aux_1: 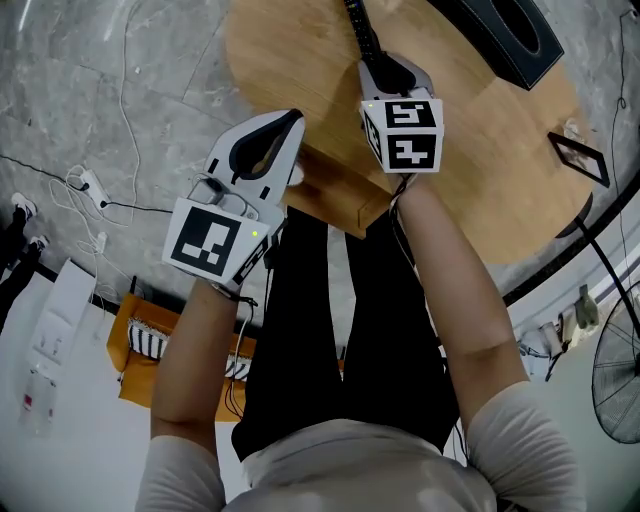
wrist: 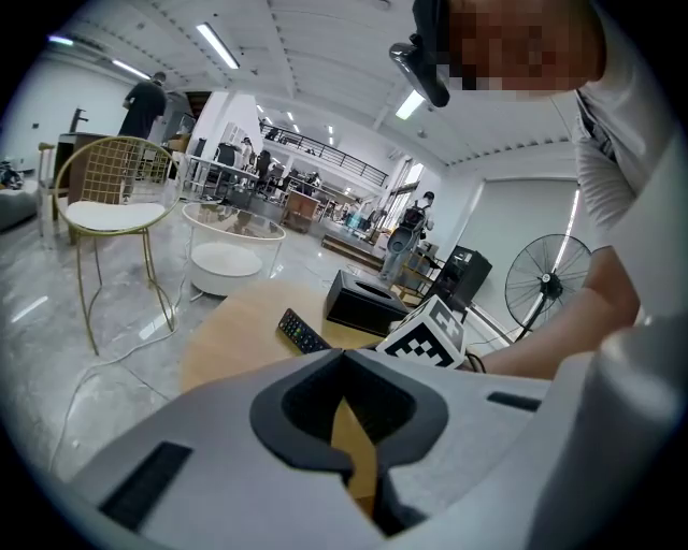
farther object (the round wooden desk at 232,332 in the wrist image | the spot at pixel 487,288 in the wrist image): The spot at pixel 487,288 in the wrist image.
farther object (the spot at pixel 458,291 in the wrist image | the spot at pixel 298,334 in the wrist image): The spot at pixel 458,291 in the wrist image.
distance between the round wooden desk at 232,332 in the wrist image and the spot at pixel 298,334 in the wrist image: 0.12 m.
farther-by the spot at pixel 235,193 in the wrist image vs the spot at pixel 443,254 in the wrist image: 0.46 m.
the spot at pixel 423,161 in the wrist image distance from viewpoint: 3.07 m.
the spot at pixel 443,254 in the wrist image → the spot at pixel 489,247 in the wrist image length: 0.82 m.
